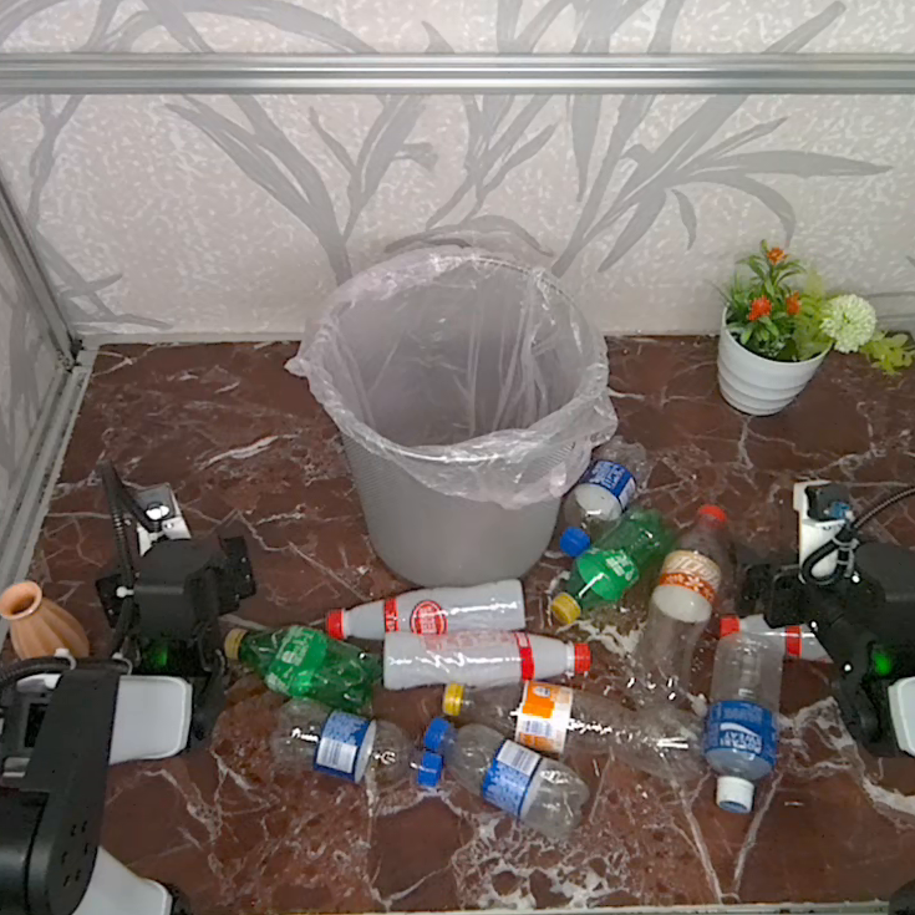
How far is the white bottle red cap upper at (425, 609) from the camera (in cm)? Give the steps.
Endpoints: (325, 615), (525, 603)
True span ≈ 20.6 cm
Apparent span = √((525 − 325)² + (615 − 603)²) = 200 px
Focal length ≈ 920 px
Distance from the camera = focal length × true span ÷ apparent span = 920 × 20.6 ÷ 200 = 94.8 cm
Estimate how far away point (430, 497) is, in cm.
79.2
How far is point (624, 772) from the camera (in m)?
0.870
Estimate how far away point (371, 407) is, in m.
0.961
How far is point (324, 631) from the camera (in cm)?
93.0
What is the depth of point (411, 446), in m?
0.765
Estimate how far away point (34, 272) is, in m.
1.140
